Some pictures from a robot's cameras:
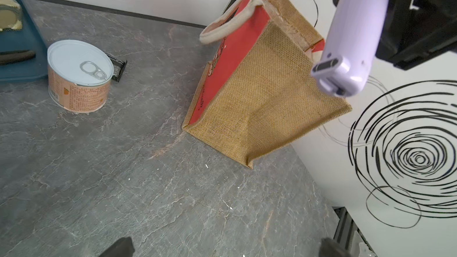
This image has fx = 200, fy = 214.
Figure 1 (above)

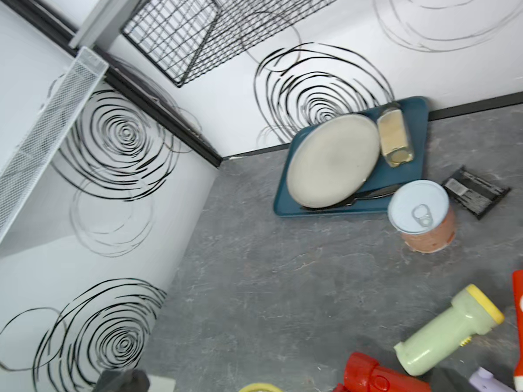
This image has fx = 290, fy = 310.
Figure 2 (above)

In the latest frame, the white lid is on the right.
